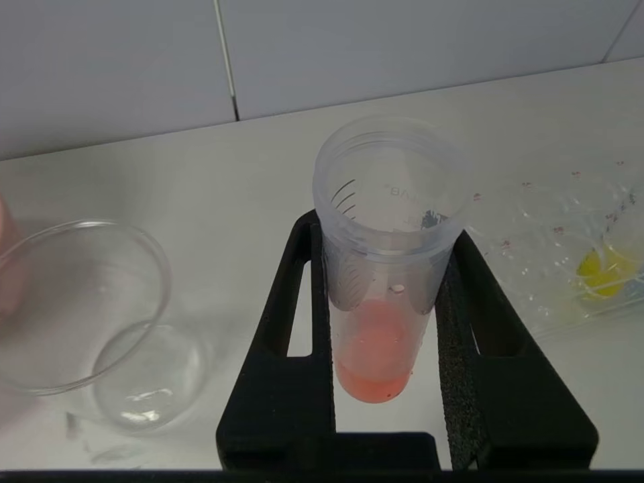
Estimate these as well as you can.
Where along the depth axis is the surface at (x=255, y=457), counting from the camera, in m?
~0.066 m.
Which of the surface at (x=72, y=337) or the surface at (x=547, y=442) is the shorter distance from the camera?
The surface at (x=547, y=442).
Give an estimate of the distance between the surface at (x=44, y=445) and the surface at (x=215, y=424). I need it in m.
~0.097 m.
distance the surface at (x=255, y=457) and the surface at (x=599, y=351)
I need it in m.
~0.299 m.
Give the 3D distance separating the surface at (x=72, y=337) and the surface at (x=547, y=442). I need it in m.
~0.301 m.
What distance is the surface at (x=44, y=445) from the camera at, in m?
~0.256 m.
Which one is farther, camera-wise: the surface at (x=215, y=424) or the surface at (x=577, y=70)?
The surface at (x=577, y=70).
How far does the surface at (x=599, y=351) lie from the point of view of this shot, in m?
~0.285 m.
